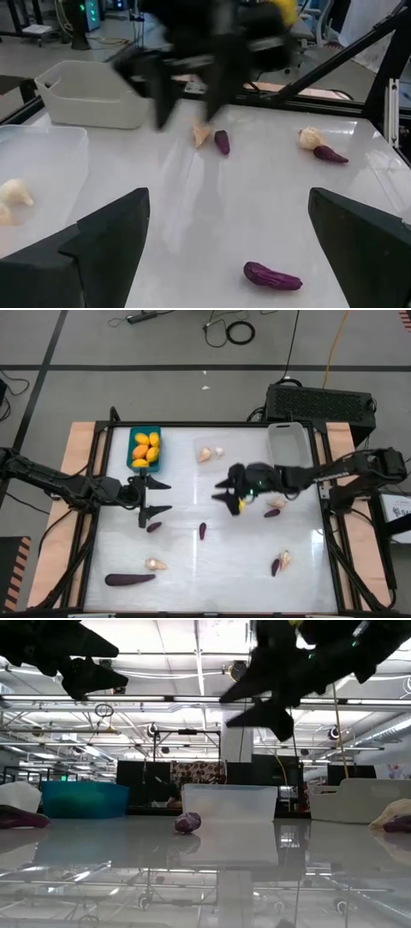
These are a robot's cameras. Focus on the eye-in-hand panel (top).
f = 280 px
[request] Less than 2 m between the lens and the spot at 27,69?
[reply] No.
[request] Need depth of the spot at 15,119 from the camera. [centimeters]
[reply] 51.2 cm.
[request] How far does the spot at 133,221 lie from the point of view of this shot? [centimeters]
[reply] 8.7 cm.
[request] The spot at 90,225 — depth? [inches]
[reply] 2.9 in.
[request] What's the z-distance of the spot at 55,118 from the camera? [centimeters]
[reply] 52.3 cm.
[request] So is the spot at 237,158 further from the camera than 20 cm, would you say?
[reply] Yes.
